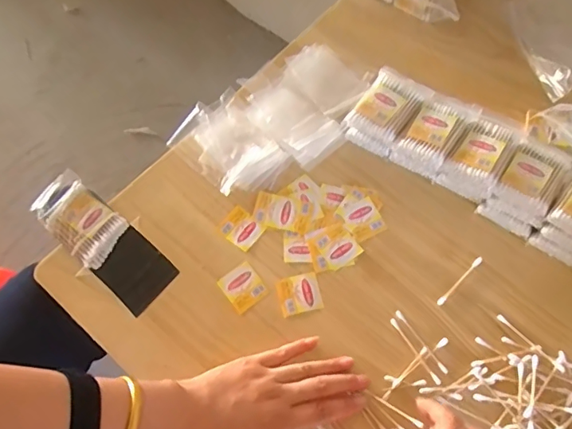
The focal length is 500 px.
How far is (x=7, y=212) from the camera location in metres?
1.08

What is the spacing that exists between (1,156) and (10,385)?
3.162 ft

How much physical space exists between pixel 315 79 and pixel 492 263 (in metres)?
0.30

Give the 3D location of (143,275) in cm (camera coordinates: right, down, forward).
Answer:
(-15.0, 6.5, 52.3)

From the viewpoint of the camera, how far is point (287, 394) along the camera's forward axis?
1.426 ft

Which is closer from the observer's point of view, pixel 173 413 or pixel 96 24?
pixel 173 413

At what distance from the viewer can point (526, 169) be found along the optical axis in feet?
1.71

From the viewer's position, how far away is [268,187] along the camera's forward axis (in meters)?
0.56

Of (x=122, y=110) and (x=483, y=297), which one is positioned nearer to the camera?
(x=483, y=297)

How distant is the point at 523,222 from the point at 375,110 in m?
0.20

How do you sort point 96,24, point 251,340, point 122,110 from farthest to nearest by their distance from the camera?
point 96,24 > point 122,110 > point 251,340

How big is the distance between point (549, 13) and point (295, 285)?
0.48 metres

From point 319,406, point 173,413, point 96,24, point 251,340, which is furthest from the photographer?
point 96,24

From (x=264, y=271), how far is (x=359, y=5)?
0.40 m

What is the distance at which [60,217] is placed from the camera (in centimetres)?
53.1

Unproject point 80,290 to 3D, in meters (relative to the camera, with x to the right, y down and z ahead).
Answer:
(-0.215, 0.079, 0.516)

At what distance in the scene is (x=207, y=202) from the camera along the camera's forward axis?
56.1cm

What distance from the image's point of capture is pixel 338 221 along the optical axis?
1.802 ft

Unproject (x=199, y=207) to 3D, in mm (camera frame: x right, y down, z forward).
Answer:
(-97, -8, 558)

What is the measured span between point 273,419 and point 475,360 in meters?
0.20

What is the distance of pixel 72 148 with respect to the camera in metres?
1.14

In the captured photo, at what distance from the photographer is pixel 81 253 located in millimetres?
523

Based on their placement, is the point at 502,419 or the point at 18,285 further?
the point at 18,285
